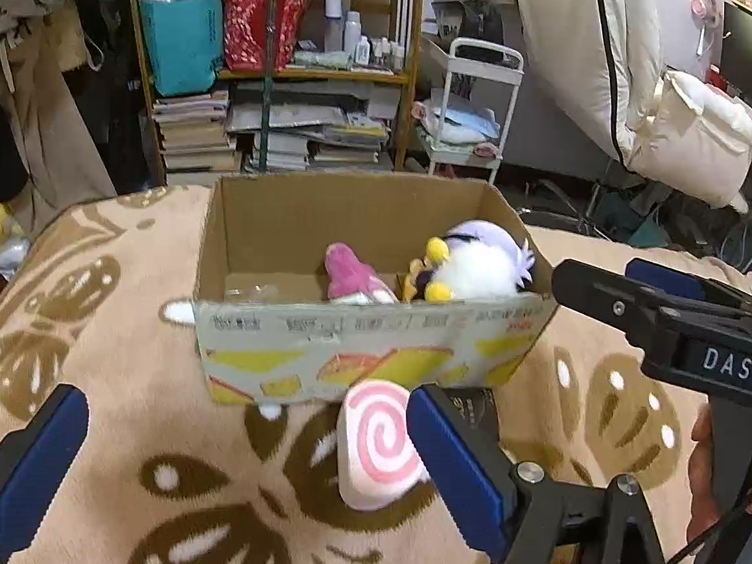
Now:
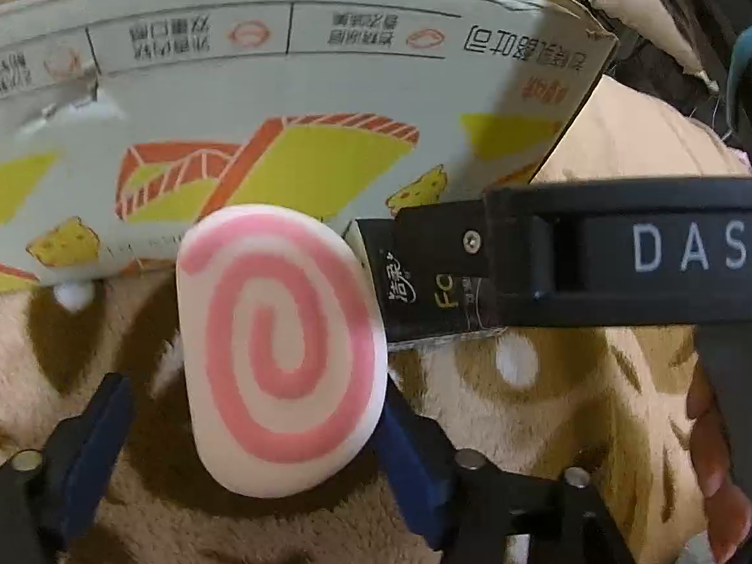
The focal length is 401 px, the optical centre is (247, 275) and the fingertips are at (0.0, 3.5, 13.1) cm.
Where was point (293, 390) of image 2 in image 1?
[390, 454]
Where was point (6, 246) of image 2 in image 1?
[250, 382]
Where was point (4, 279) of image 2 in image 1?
[234, 397]
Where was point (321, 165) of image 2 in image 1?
[410, 364]
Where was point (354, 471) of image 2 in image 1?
[416, 492]
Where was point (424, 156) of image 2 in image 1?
[456, 359]
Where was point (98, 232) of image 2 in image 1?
[302, 383]
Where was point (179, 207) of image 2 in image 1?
[345, 378]
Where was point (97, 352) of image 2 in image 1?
[282, 442]
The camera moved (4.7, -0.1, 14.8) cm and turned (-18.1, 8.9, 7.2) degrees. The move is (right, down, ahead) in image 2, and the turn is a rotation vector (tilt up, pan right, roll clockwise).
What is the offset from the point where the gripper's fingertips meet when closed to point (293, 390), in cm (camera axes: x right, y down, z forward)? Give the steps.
Same point in image 1: (390, 454)
Lens distortion: too large to triangulate
Depth: about 9.1 cm
Right of the camera = (x - centre x) * depth / focal length = (293 - 247) * 9.1 / 401 = 1.0 cm
Down from the camera = (y - centre y) * depth / focal length = (390 - 275) * 9.1 / 401 = 2.6 cm
From the fingertips = (right, down, depth) - fingertips = (1.0, 2.6, 9.1) - (0.0, 3.5, 13.1) = (1.0, -0.9, -4.0) cm
Between the fingers? no
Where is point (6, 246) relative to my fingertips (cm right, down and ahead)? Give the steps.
Same point in image 1: (250, 382)
Lens distortion: too large to triangulate
Depth: about 11.6 cm
Right of the camera: about -8.0 cm
Down from the camera: about -1.0 cm
From the fingertips = (right, down, depth) - fingertips = (-8.0, -1.0, 11.6) - (0.0, 3.5, 13.1) = (-8.0, -4.5, -1.5) cm
Between the fingers? no
